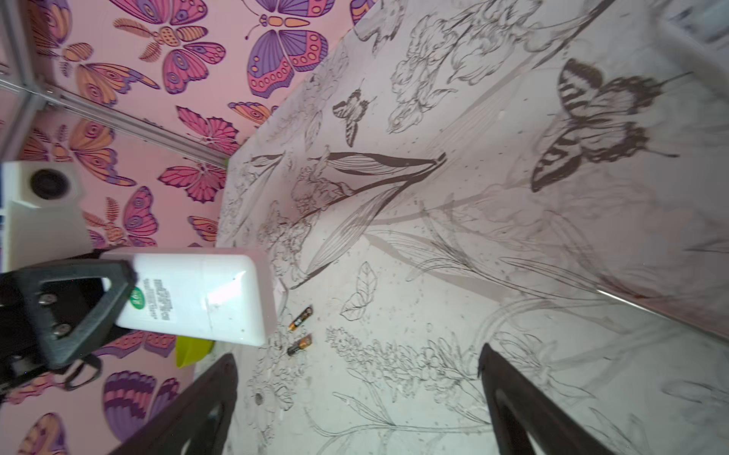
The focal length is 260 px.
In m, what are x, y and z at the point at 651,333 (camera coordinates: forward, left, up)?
(0.131, -0.150, -0.054)

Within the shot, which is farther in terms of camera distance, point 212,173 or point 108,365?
point 212,173

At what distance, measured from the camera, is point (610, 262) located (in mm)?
147

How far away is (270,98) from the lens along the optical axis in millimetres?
595

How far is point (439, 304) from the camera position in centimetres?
21.3

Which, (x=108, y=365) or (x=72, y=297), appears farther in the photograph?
(x=108, y=365)

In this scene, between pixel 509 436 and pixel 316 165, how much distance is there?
0.371m

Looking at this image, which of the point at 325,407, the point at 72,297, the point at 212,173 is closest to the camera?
the point at 72,297

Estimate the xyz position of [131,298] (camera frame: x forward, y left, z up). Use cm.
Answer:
(16.9, 14.9, -4.7)

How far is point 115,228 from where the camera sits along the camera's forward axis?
60.1 cm

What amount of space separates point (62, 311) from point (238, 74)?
506 mm

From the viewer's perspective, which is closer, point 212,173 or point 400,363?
point 400,363

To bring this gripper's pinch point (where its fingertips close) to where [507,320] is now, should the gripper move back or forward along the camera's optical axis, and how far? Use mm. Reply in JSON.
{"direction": "forward", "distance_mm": 83}

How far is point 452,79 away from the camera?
9.92 inches

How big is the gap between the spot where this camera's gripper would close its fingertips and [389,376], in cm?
16.2

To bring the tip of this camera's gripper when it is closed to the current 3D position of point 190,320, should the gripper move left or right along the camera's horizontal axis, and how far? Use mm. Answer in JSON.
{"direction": "left", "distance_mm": 102}

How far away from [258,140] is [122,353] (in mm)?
537

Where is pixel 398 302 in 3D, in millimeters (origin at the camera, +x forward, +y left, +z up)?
(242, -38, -71)

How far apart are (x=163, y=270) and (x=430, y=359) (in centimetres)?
20.1

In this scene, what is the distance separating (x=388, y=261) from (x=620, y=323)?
0.165m

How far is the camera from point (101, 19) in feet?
1.451

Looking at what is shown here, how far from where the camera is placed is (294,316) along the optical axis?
0.358 m

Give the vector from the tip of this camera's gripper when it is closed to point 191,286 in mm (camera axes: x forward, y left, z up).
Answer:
(57, 97, 15)

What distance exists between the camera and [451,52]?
260mm

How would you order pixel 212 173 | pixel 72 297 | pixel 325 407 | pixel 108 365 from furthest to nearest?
1. pixel 212 173
2. pixel 108 365
3. pixel 325 407
4. pixel 72 297

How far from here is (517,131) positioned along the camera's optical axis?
19.9cm

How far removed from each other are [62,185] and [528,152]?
13.98 inches
